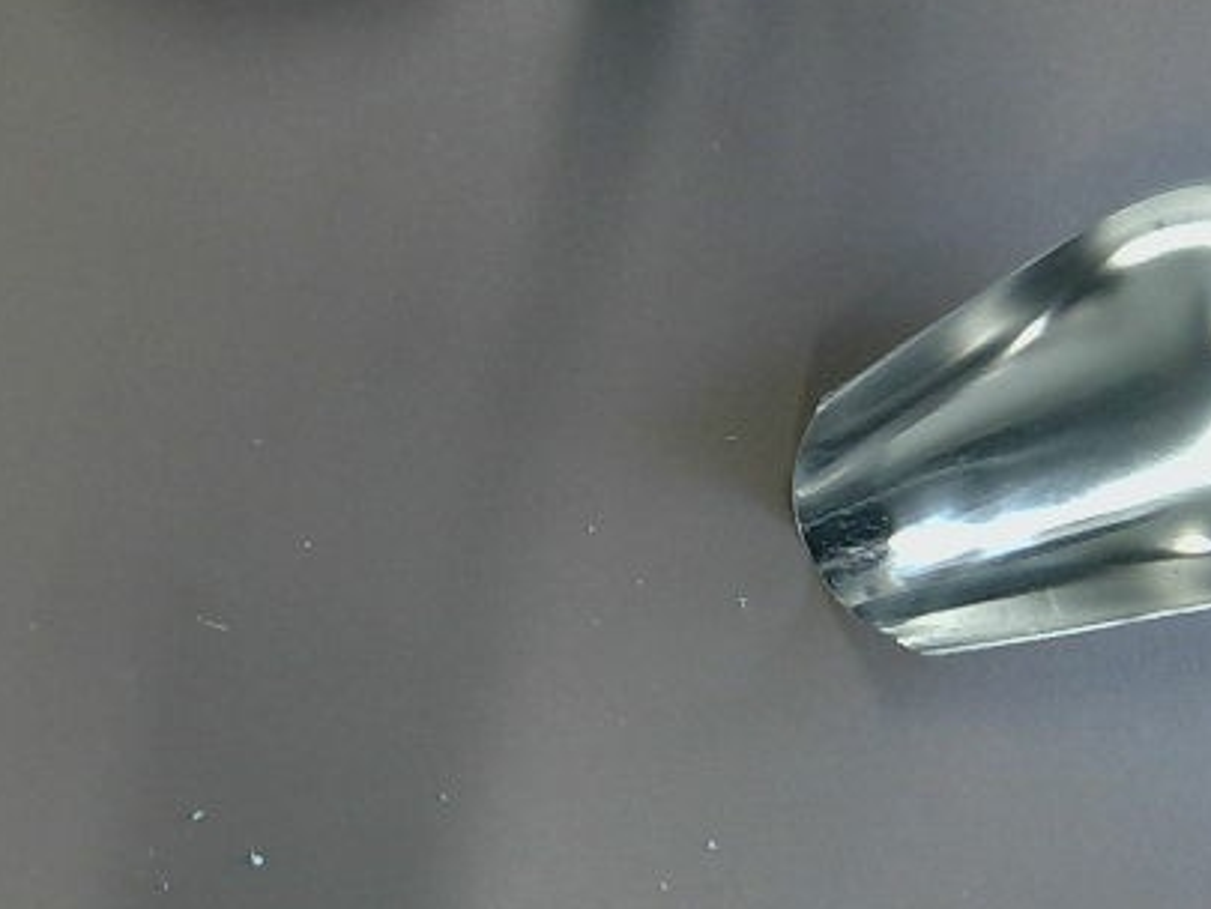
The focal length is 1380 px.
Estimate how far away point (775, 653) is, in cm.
35.4
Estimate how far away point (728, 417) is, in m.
0.36
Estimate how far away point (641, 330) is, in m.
0.36
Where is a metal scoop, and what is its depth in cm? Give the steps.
Position in the image: (1176, 420)
Edges: (1099, 224), (1173, 612)
Size in the image = √((1173 - 1099)² + (612 - 224)²) = 395 px
Actual size ≈ 9.4 cm
Distance = focal length × actual size / size in the image = 1380 × 9.4 / 395 = 32.8 cm
